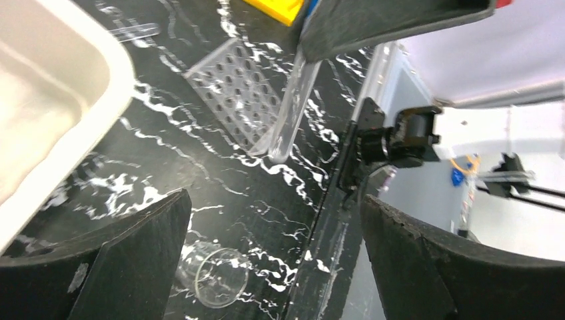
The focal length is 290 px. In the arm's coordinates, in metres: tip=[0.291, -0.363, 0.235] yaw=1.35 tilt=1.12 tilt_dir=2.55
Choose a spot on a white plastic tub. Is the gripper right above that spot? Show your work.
White plastic tub: pixel (65, 63)
Spot straight below the gripper: (157, 196)
Error right in the picture ≈ -0.093 m
Error up in the picture ≈ 0.092 m
Picture right, in the arm's axes = (cos(yaw), sin(yaw)) = (cos(1.35), sin(1.35)) = (0.219, 0.976)
Picture up, in the arm's axes = (-sin(yaw), cos(yaw)) = (-0.976, 0.219)
Move = error right * picture right + error up * picture up = -0.093 * (0.219, 0.976) + 0.092 * (-0.976, 0.219) = (-0.110, -0.071) m
Goal = tip + move = (0.291, -0.363) + (-0.110, -0.071) = (0.181, -0.434) m
Distance to move = sqrt((-0.110)^2 + (-0.071)^2) = 0.131 m
Lined up (within 0.02 m)? 0.131 >= 0.02, so no
